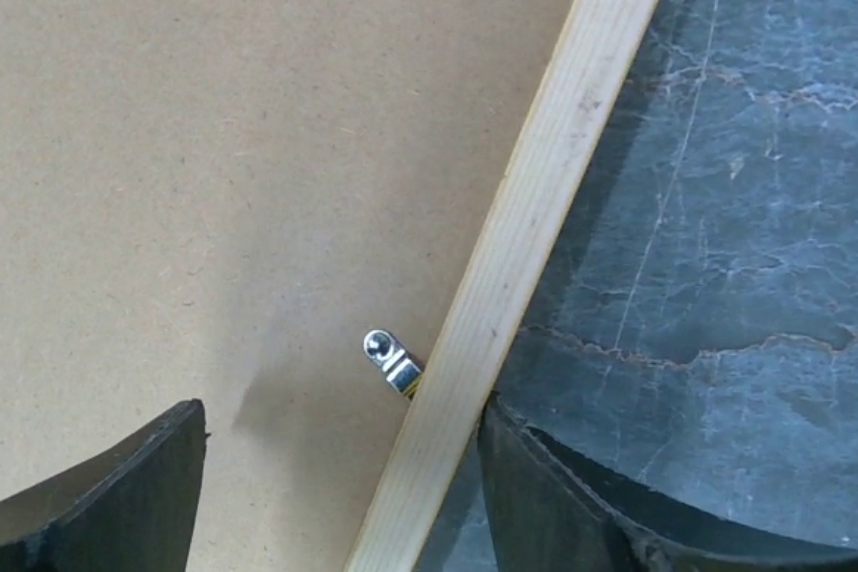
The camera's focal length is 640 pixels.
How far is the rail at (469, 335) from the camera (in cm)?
13.7
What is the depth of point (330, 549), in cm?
16.9
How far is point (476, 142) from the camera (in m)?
0.14
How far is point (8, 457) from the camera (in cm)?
19.6
